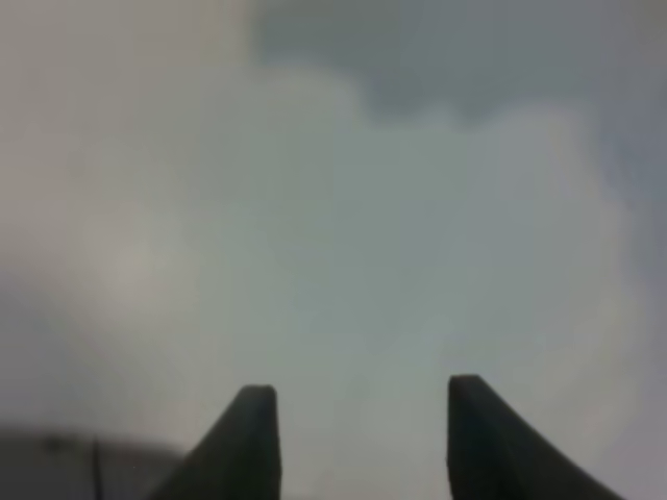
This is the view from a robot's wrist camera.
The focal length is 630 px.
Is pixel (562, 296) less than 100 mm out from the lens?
No.

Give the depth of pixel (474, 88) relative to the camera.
Around 272 mm.

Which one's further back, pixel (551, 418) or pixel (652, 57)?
Pixel (551, 418).

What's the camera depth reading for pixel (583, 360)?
Around 310 mm.

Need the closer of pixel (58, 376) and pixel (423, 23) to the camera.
Pixel (423, 23).

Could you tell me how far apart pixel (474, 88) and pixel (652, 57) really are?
Around 76 mm.

